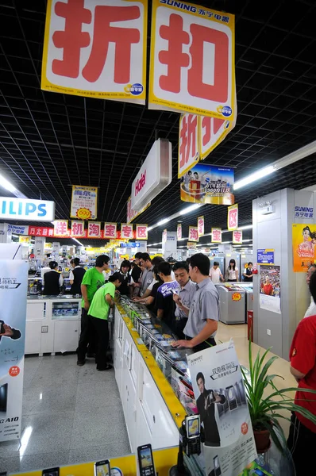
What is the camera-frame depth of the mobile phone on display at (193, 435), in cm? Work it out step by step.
Edge pixels: (192, 415), (193, 454)
Physical size parallel to the image plane ≈ 13.1 cm
Apparent size = √((193 − 192)² + (454 − 415)²) = 39 px
Focal length ≈ 260 px
Depth = focal length × physical size ÷ apparent size = 260 × 13.1 ÷ 39 = 87.3 cm
